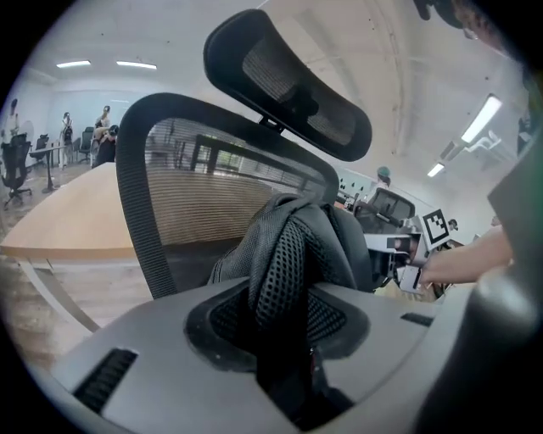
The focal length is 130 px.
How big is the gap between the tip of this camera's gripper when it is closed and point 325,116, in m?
0.293

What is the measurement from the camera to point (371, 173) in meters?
4.739

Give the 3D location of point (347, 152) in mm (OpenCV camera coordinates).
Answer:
(172, -152, 260)

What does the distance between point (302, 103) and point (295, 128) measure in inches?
2.08

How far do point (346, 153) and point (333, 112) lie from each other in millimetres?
100

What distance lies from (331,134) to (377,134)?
5.829m

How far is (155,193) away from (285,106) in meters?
0.247

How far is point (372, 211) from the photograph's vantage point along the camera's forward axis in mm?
756

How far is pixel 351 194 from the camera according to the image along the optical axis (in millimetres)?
6406

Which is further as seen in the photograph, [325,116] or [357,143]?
[357,143]

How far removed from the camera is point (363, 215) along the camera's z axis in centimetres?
83.8

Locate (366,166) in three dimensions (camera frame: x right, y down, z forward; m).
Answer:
(4.112, -2.238, 4.822)

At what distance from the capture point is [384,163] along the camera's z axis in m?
4.138

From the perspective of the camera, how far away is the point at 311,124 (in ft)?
0.690

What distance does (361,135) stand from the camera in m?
0.239

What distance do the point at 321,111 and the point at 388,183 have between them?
1977 mm

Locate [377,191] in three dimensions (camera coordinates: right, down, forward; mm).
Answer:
(733, -174, 764)

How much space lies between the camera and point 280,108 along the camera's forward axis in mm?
173

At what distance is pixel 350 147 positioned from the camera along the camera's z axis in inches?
9.99

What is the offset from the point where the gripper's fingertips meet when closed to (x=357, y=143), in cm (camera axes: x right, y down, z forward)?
(18.9, -22.6, 13.8)

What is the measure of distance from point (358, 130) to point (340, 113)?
0.194 ft
